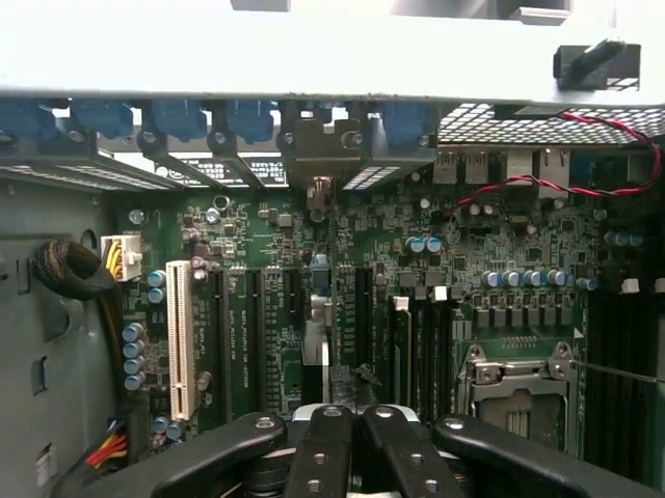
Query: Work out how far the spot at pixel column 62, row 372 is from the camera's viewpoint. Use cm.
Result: 18.6 cm
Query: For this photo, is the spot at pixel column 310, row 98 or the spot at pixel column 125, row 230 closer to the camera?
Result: the spot at pixel column 310, row 98
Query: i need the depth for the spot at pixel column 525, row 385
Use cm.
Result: 24.3 cm
